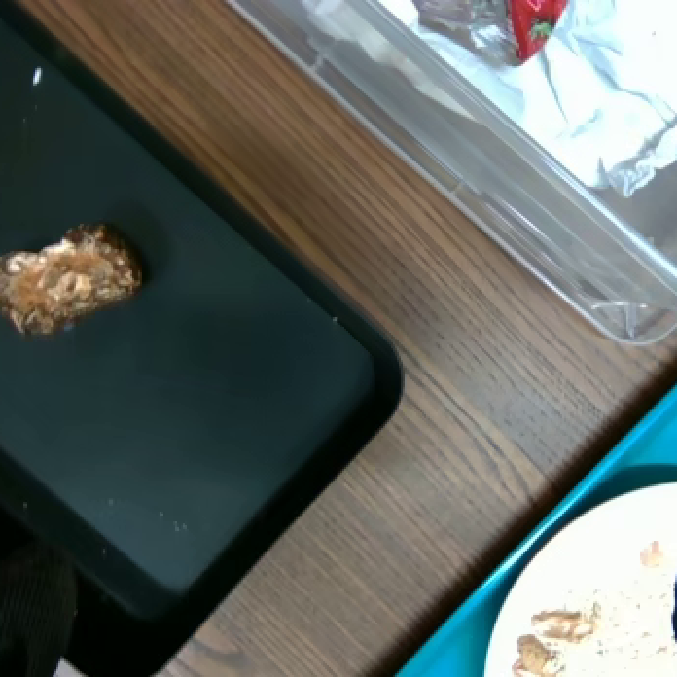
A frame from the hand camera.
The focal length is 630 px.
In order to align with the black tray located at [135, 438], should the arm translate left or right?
Left

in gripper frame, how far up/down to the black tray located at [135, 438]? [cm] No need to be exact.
9 cm down

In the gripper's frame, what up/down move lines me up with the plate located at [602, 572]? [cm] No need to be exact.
15 cm down

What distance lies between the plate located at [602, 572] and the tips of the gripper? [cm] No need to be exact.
24 cm

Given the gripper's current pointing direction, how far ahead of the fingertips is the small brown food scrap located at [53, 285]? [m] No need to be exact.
0.18 m

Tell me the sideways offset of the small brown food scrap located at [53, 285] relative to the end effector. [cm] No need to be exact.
14 cm left

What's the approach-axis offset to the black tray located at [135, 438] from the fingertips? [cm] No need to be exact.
18 cm

